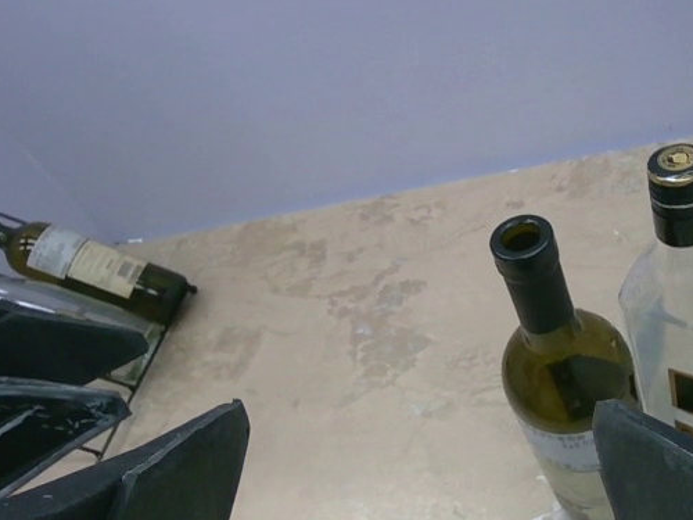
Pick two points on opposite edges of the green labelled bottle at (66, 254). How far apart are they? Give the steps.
Physical size ≈ 6.9 cm
Edge pixels: (56, 284), (74, 232)
Size in pixels = √((74 - 56)² + (284 - 232)²) = 55 px
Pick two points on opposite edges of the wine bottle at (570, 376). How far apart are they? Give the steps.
Physical size ≈ 7.0 cm
Edge pixels: (503, 386), (631, 368)
Size in pixels = √((631 - 503)² + (386 - 368)²) = 129 px
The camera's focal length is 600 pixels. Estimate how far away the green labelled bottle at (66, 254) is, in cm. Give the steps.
Distance from the camera = focal length × physical size / size in pixels = 600 × 6.9 / 55 = 75.3 cm
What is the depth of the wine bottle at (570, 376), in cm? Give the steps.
Distance from the camera = focal length × physical size / size in pixels = 600 × 7.0 / 129 = 32.6 cm
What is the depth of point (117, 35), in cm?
75.1
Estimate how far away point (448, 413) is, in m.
0.569
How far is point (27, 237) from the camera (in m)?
0.741
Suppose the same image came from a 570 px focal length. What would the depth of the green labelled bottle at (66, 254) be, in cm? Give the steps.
Distance from the camera = focal length × physical size / size in pixels = 570 × 6.9 / 55 = 71.5 cm
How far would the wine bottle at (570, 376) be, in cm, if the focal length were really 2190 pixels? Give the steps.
Distance from the camera = focal length × physical size / size in pixels = 2190 × 7.0 / 129 = 118.8 cm
